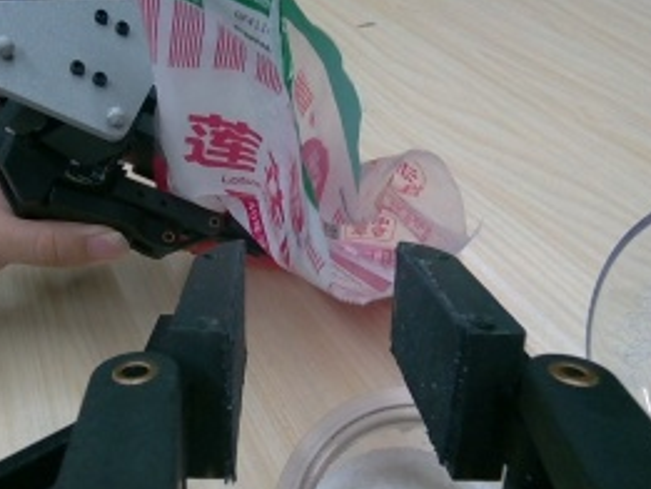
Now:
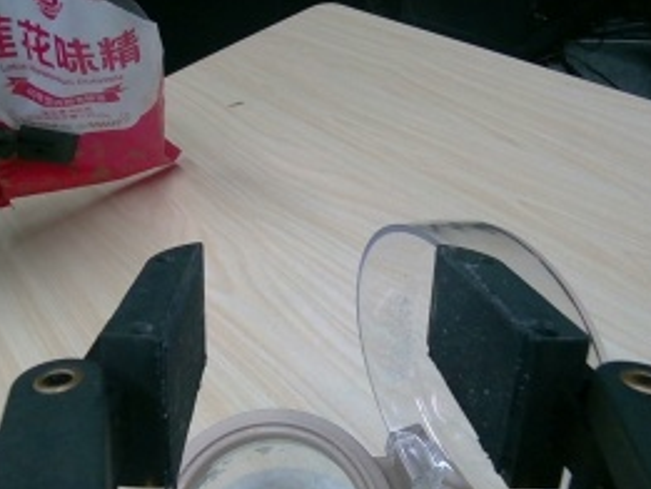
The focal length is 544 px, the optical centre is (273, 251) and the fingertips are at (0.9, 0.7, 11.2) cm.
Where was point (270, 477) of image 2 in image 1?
[403, 459]
